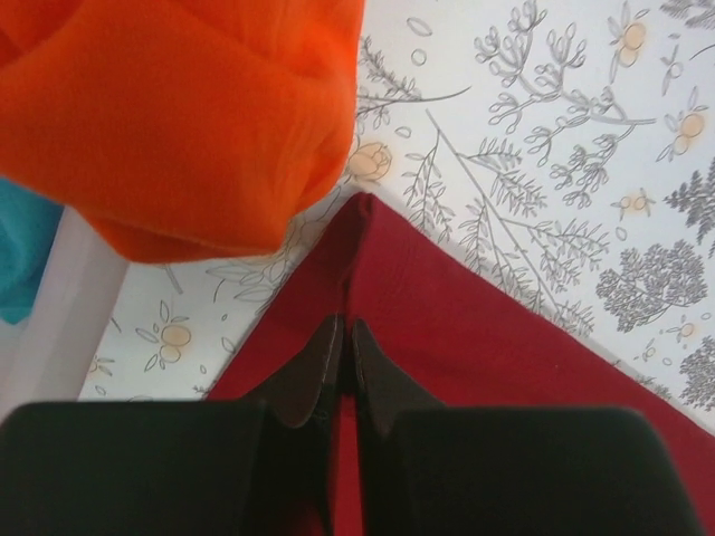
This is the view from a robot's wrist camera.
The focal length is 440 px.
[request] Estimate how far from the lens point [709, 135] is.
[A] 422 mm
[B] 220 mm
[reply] [B]
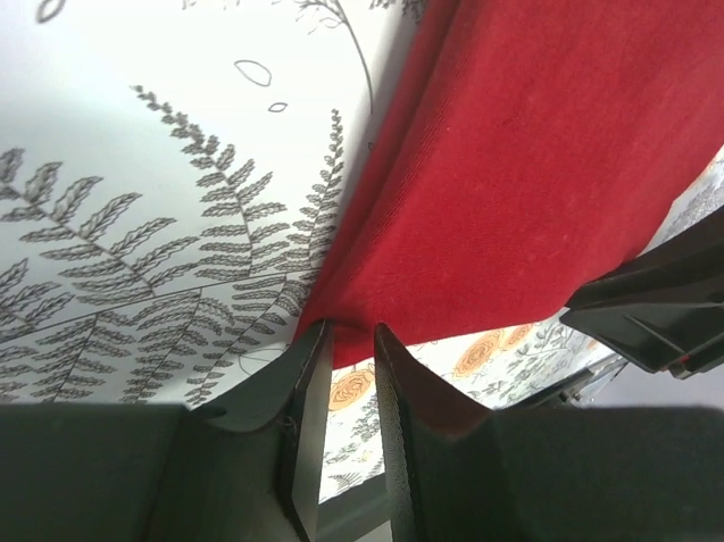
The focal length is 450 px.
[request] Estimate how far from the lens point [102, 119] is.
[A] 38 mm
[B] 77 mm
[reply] [B]
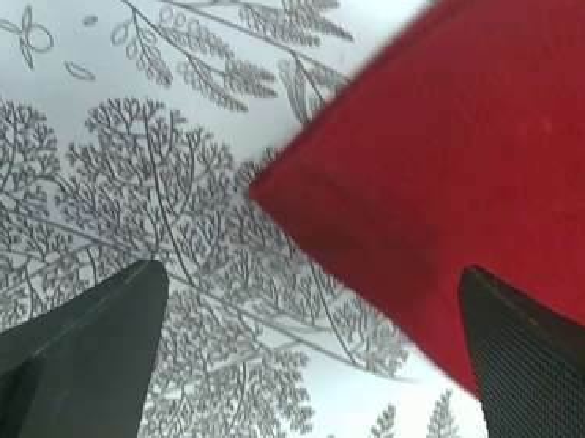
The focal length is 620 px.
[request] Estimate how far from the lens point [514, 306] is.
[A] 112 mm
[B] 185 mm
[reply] [A]
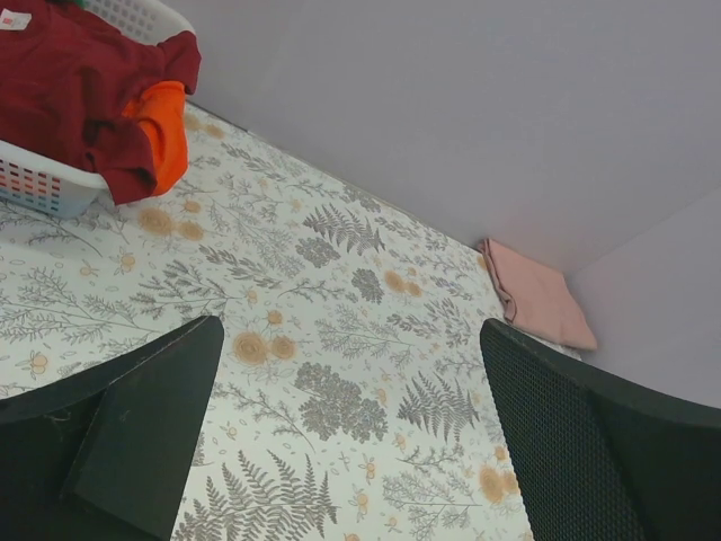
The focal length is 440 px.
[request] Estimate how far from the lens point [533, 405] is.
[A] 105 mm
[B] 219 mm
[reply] [A]
